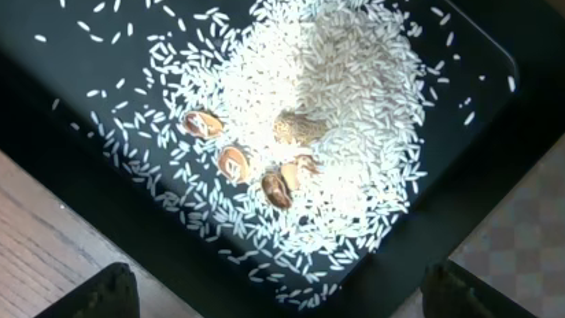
1. Estimate the distance that separates the spot at 328,203 and the spot at 466,189. In centimeters, please.
6.4
2. How far does the spot at 380,196 sit from the spot at 353,188 in centimeters?
1.4
3. please estimate depth for the spot at 380,196
In centimeters, please.
22.0
